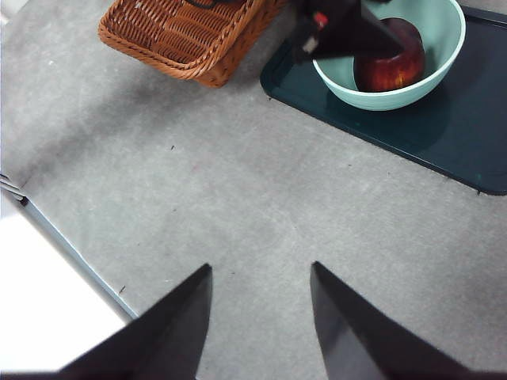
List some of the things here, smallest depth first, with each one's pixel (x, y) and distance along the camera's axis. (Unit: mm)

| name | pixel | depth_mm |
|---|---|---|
| dark red apple | [405, 69] | 287 |
| light green bowl | [441, 24] | 302 |
| dark green tray | [458, 131] | 302 |
| brown wicker basket | [181, 39] | 457 |

